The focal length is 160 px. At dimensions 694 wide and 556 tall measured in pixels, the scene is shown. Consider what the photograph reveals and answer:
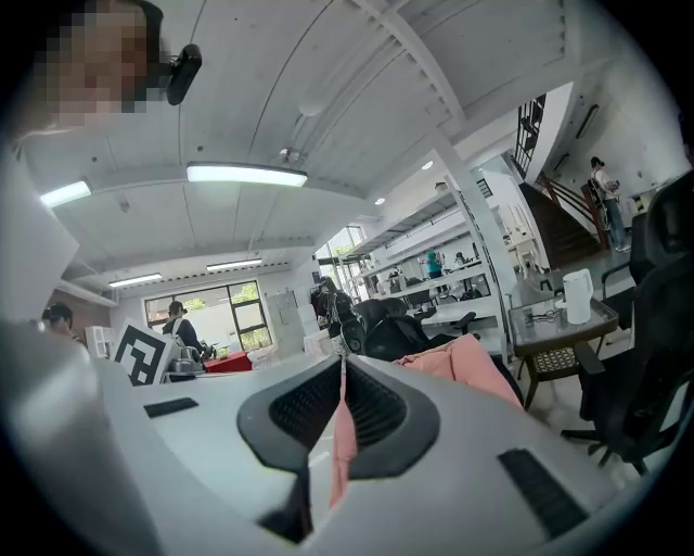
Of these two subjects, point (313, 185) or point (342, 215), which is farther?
point (342, 215)

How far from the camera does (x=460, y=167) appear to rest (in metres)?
1.565

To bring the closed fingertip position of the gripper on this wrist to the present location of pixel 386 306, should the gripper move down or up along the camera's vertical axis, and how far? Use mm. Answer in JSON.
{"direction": "down", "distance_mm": 161}

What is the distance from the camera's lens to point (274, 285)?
4980mm

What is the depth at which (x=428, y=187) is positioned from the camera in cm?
562.1

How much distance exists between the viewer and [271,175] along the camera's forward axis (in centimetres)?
139.5

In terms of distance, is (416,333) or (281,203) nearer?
(416,333)

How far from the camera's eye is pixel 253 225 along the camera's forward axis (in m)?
2.709

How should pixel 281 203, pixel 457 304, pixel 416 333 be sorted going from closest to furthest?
pixel 416 333, pixel 457 304, pixel 281 203

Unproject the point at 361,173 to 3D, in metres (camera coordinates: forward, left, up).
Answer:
(2.312, -0.222, 1.615)

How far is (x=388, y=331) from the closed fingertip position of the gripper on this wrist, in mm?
1059

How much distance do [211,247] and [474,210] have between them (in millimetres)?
4340

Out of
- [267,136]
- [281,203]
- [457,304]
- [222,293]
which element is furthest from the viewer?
[222,293]

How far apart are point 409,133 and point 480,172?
6368mm

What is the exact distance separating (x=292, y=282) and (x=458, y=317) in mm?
4892

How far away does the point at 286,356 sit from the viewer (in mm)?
4525

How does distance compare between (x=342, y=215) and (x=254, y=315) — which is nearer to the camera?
(x=342, y=215)

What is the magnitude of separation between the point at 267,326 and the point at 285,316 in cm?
70.4

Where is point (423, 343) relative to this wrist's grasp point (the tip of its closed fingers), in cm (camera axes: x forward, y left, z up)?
(90.7, -52.5, -40.6)

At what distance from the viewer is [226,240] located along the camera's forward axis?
277.4 centimetres

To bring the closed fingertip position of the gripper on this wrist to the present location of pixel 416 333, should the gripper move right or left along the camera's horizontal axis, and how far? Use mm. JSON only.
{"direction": "right", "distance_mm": 477}

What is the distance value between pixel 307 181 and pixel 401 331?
2140 millimetres

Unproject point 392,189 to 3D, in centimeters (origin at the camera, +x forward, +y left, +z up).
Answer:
(259.1, -77.1, 150.4)

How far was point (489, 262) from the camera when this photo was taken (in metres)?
1.540

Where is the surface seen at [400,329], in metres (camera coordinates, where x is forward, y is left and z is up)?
(1.102, -0.378, -0.378)

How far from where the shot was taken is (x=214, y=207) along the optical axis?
1.877 m

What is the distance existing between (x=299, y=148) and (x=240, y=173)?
761mm
